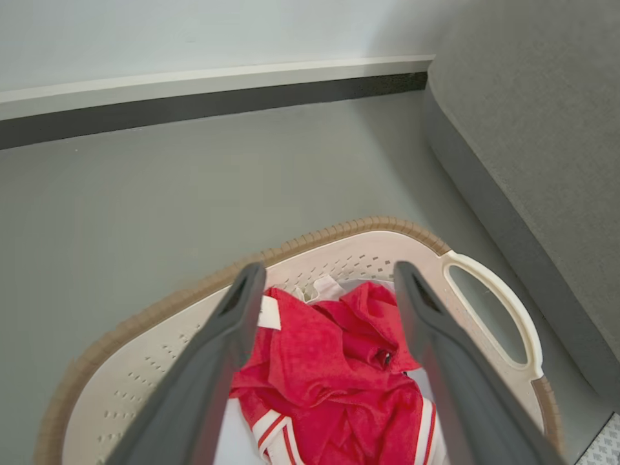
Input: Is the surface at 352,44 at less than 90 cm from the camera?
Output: Yes.
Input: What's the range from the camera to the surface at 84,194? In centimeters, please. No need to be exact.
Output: Around 35 cm.
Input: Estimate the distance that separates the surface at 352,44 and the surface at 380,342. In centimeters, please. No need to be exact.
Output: Around 45 cm.
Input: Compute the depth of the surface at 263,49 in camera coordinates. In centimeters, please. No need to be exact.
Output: Around 42 cm.
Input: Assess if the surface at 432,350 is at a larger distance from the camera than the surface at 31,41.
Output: No.
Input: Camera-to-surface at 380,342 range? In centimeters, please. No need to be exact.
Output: Around 23 cm.
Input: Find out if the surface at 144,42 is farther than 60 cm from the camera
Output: No.
